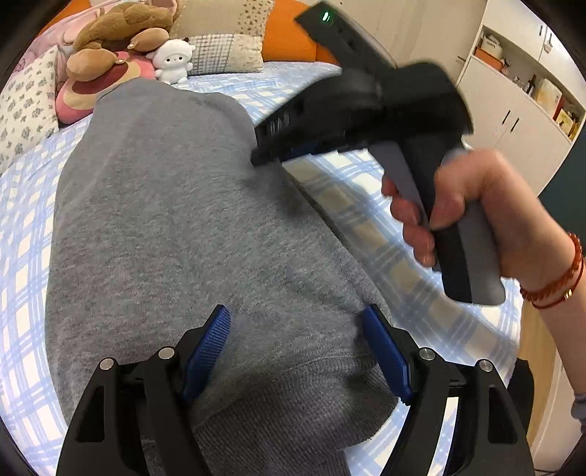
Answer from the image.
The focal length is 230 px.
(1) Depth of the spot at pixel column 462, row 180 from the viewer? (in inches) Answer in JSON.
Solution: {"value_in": 2.9}
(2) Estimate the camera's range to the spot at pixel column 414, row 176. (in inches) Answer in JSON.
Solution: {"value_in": 3.7}
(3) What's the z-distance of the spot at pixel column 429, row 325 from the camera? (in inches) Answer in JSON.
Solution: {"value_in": 6.1}
